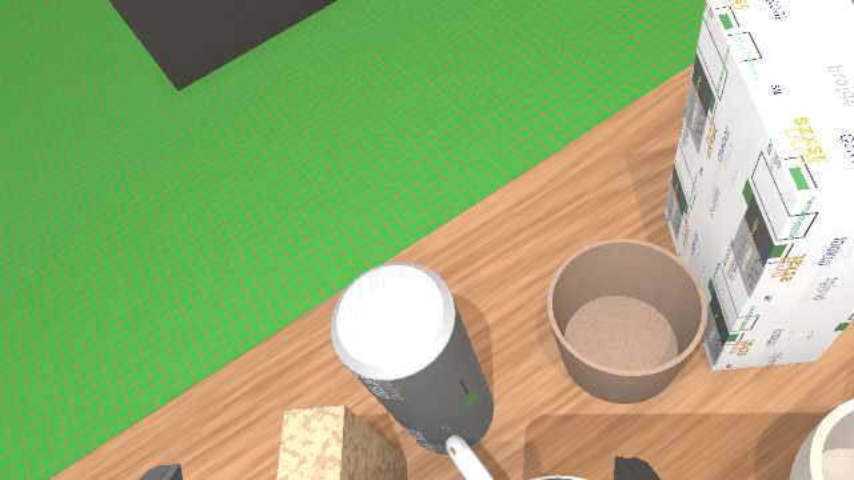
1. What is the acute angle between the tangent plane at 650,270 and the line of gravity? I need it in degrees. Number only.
4
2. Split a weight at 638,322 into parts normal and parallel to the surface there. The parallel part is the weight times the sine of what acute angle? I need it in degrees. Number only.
0
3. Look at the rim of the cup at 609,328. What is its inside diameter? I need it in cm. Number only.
7.2
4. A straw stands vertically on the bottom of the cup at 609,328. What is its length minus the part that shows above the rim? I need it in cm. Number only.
5.5
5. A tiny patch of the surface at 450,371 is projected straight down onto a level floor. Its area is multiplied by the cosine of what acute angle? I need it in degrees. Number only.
90
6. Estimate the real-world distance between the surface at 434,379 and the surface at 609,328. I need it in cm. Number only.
15.1
